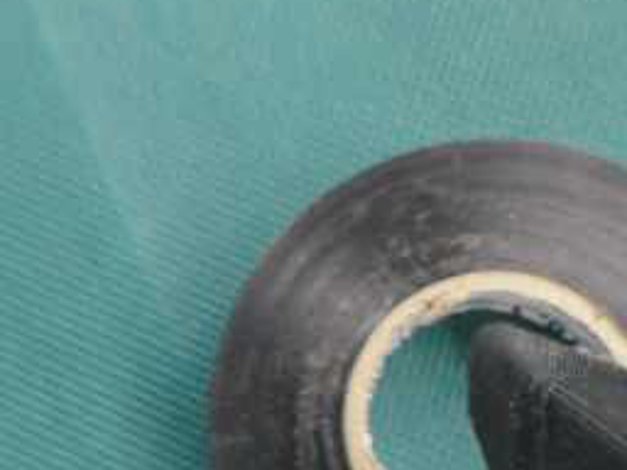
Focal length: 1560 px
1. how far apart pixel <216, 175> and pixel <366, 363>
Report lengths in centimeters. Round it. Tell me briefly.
Roughly 4 centimeters.
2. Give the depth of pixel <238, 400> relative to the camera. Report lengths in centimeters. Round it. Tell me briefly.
I'd say 20 centimeters.
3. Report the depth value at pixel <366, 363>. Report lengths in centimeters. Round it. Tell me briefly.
About 20 centimeters.
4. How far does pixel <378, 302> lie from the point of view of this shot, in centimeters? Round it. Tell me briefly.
That's 20 centimeters.
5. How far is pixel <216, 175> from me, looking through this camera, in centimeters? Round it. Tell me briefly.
It's about 22 centimeters away.
